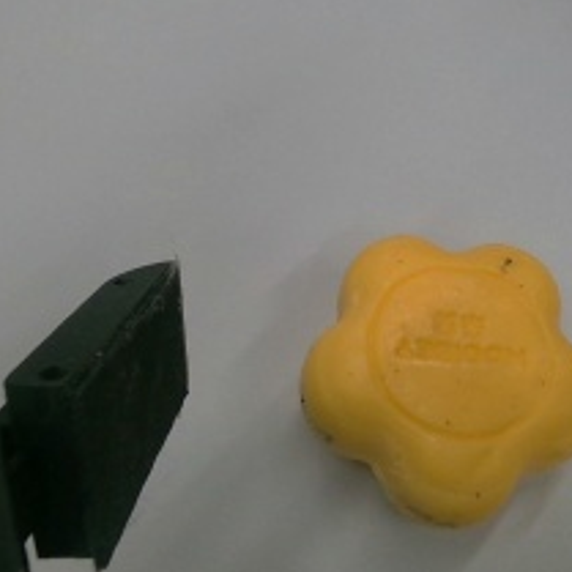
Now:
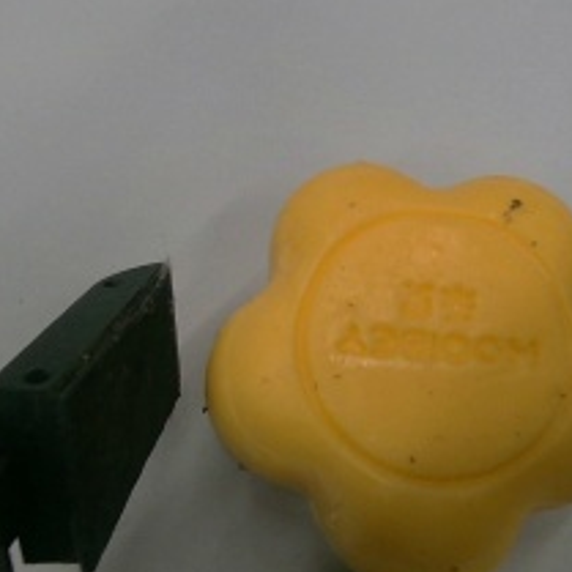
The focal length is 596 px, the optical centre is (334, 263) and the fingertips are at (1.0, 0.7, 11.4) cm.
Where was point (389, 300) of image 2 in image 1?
[427, 323]
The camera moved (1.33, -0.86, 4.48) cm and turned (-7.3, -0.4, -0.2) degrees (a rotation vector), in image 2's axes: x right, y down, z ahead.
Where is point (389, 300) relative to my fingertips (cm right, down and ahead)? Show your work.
Same point in image 1: (427, 323)
Lens distortion: small
Without the rotation = (427, 323) rotated by (7.3, 0.4, 0.2) degrees = (431, 247)
Disparity in y = 247 − 300 = -53 px
Pixels from centre = 247 − 263 = -16 px
Depth = (focal length × move down − pixels from centre × move ahead) ÷ disparity = (596 × (-0.86) − (-16) × 4.48) ÷ (-53) = (-512.56 − (-71.68)) ÷ (-53) = -440.88 ÷ (-53) = 8.3 cm
Right of the camera = (x − centre x) × depth ÷ focal length = (389 − 334) × 8.3 ÷ 596 = 0.8 cm
Down from the camera = (y − centre y) × depth ÷ focal length = (300 − 263) × 8.3 ÷ 596 = 0.5 cm
From the fingertips = (right, down, depth) − fingertips = (0.8, 0.5, 8.3) − (1.0, 0.7, 11.4) = (-0.2, -0.2, -3.1) cm
If I closed now, would that point be between the fingertips? maybe
